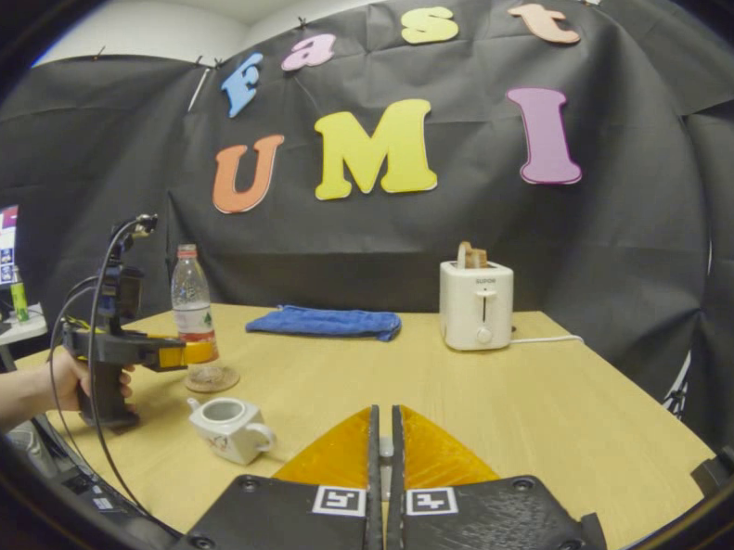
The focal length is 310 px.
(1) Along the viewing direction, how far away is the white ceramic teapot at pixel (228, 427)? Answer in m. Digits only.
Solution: 0.204
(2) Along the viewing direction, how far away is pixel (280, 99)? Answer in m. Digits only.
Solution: 0.863
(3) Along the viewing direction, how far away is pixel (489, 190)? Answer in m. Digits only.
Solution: 0.624
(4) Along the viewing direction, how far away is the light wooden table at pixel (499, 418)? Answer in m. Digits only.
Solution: 0.271
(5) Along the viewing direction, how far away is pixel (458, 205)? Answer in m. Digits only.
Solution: 0.663
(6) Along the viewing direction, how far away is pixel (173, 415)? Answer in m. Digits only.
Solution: 0.279
